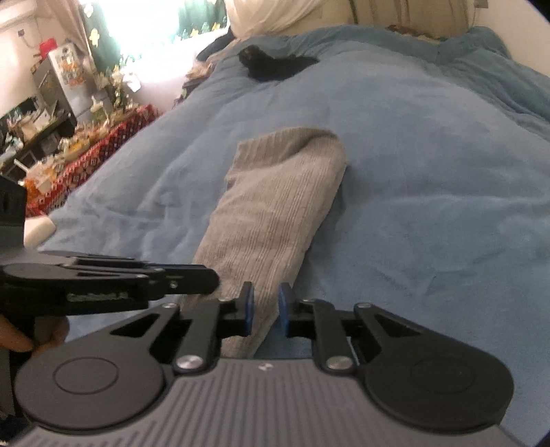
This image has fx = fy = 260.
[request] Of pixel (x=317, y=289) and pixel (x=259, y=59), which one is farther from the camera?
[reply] pixel (x=259, y=59)
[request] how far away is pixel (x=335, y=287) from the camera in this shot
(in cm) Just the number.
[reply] 21.6
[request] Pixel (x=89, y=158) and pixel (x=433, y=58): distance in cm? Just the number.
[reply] 214.8
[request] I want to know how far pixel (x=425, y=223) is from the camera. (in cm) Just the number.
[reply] 22.0
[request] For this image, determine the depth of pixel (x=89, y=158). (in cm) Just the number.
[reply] 124.2
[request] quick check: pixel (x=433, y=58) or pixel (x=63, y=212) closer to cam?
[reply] pixel (x=63, y=212)
